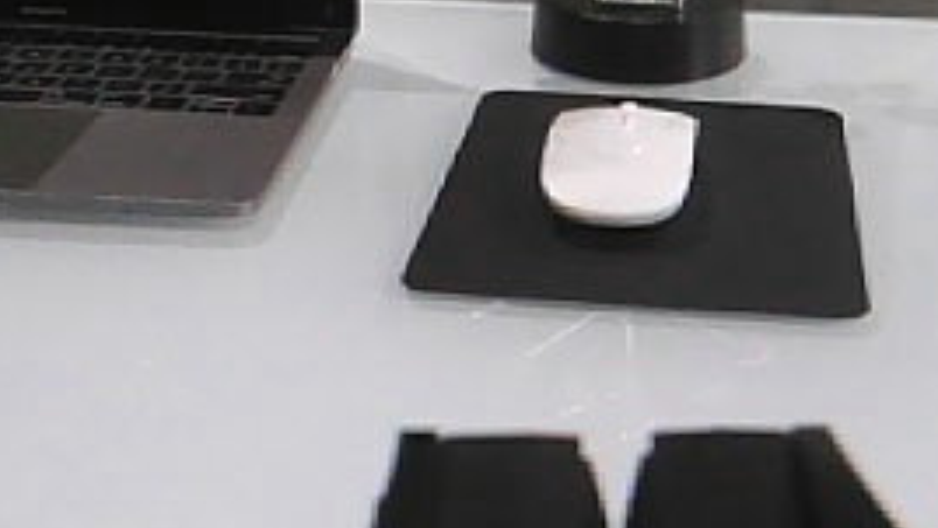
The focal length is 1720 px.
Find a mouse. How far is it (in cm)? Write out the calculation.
Pixel: (624, 169)
Opposite edges: (540, 164), (694, 164)
Size in the image = 694 - 540 = 154 px
Physical size ~ 5.9 cm
Depth = focal length * physical size / size in the image = 1720 * 5.9 / 154 = 65.9 cm
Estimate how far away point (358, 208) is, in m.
0.664
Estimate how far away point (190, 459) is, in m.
0.497
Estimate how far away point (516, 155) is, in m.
0.719
